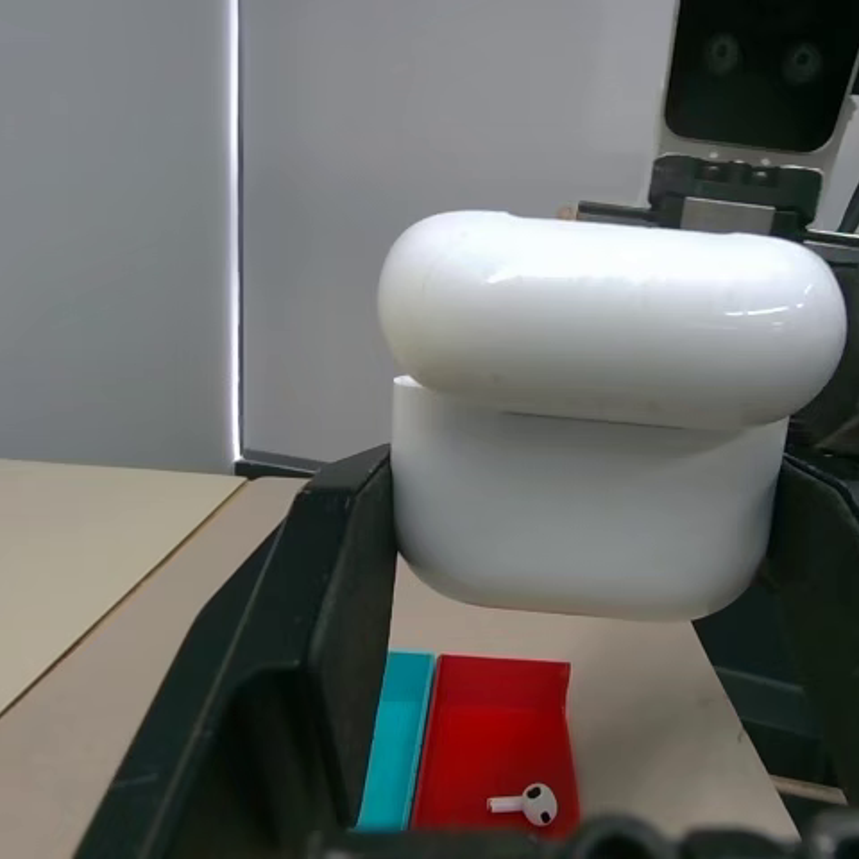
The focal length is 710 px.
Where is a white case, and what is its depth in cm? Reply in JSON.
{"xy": [587, 410], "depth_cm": 7.9}
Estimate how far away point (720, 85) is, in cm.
14.8
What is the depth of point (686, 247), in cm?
7.5
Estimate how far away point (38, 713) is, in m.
0.367
